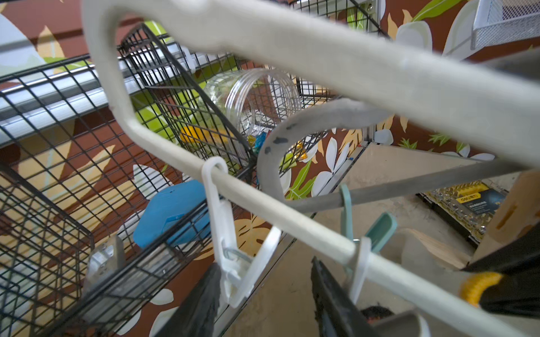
Relative to the gripper, the white clip at pixel column 239, row 270 is on the left.
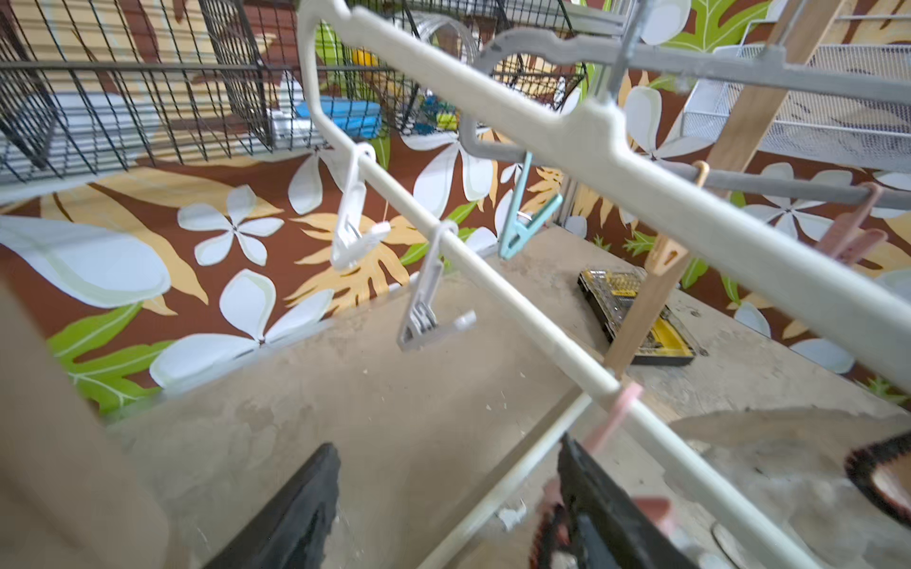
Relative to the gripper, the white clip at pixel column 422, row 323 is on the left.
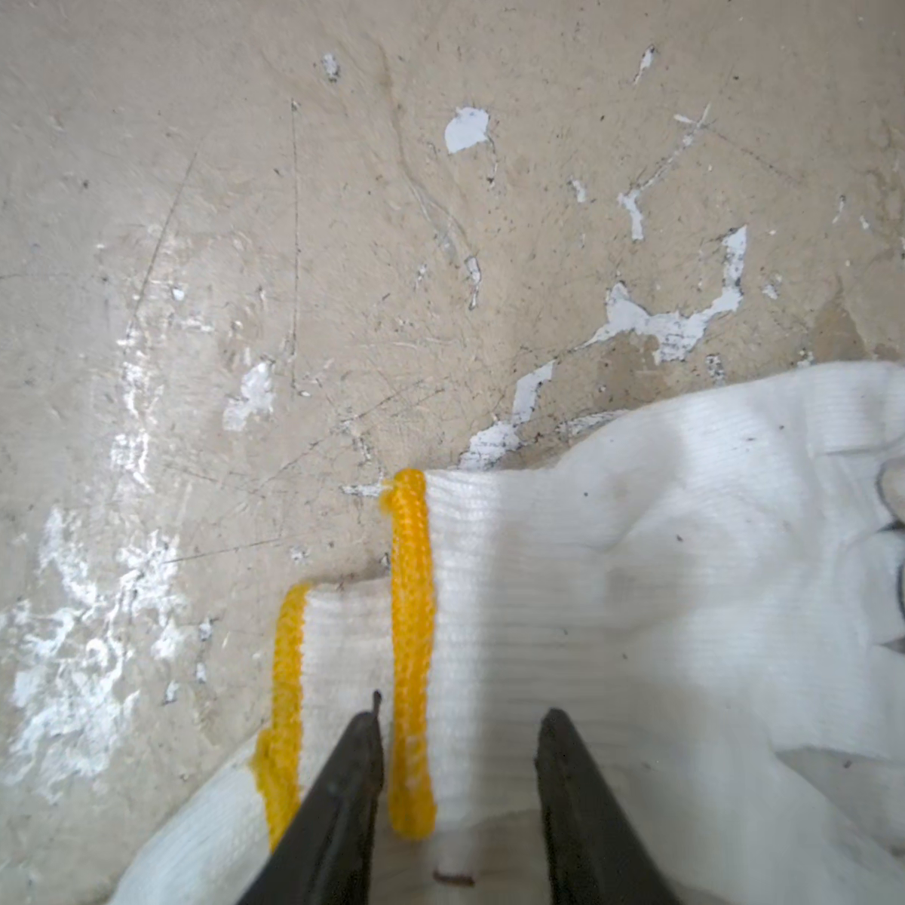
Relative to the gripper, the white glove at pixel column 658, row 586 is on the right.
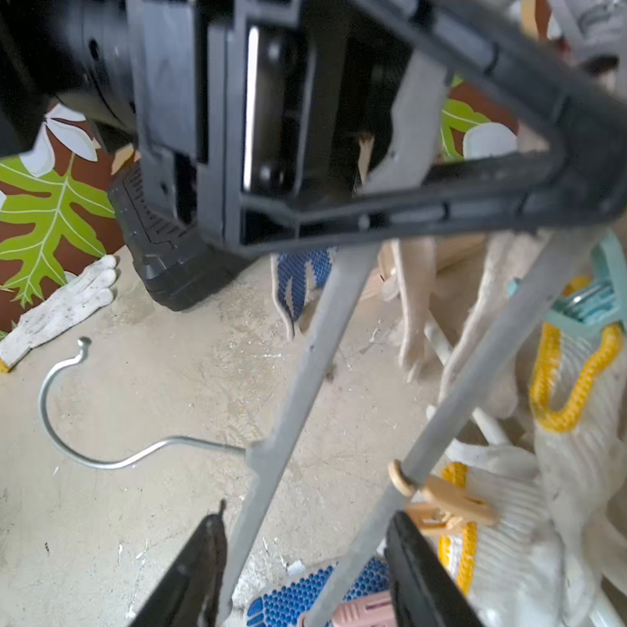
Relative to the gripper, the pink clip at pixel column 365, row 618 is on the right.
